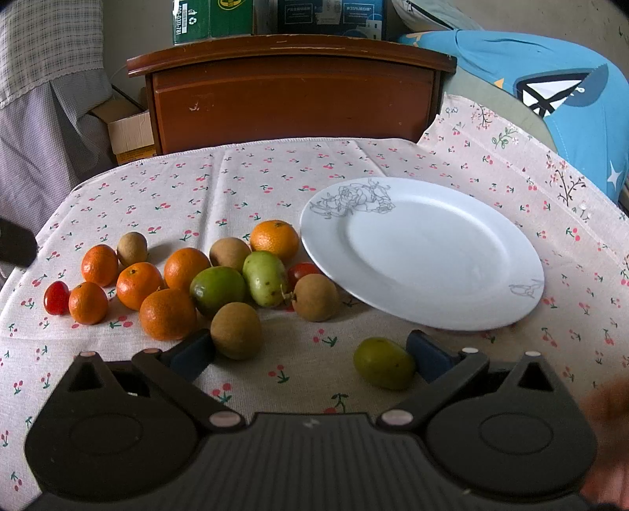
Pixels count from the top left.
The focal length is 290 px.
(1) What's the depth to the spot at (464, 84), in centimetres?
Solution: 34.2 centimetres.
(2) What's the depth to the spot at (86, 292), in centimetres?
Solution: 14.8 centimetres.
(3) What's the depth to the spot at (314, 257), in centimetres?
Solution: 18.7 centimetres.
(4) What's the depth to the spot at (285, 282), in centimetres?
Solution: 17.1 centimetres.
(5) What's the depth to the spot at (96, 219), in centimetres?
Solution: 26.1 centimetres.
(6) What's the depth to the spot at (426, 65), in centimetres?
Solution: 34.8 centimetres.
